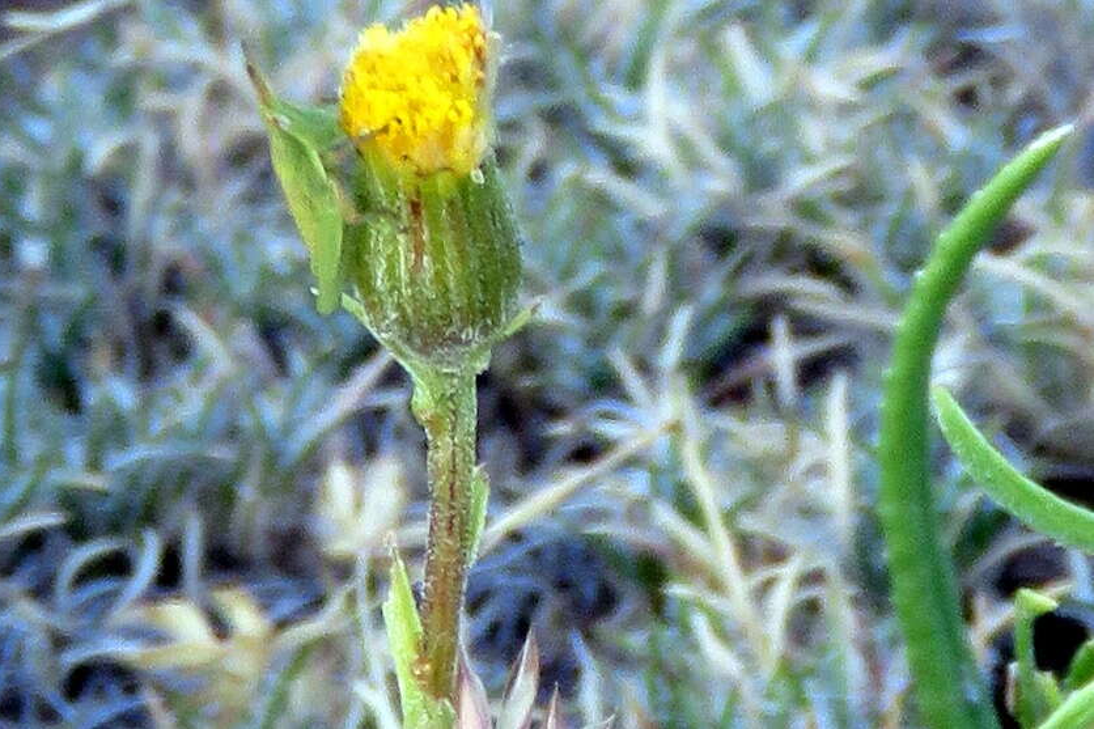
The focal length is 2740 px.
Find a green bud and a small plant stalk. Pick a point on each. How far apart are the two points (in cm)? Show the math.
Green bud: pixel (436, 263), depth ≈ 12.1 cm
Small plant stalk: pixel (445, 520), depth ≈ 12.3 cm
Offset in the image plane ≈ 1.2 cm
Depth offset = 12.3 - 12.1 = 0.2 cm
Distance = √(offset in the image plane² + depth offset²) = √(1.2² + 0.2²) = 1.2 cm
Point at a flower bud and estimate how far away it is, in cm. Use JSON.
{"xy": [429, 190], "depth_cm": 12.2}
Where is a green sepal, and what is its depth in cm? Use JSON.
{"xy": [309, 182], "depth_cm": 11.8}
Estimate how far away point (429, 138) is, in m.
0.120
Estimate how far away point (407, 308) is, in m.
0.121
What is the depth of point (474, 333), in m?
0.122
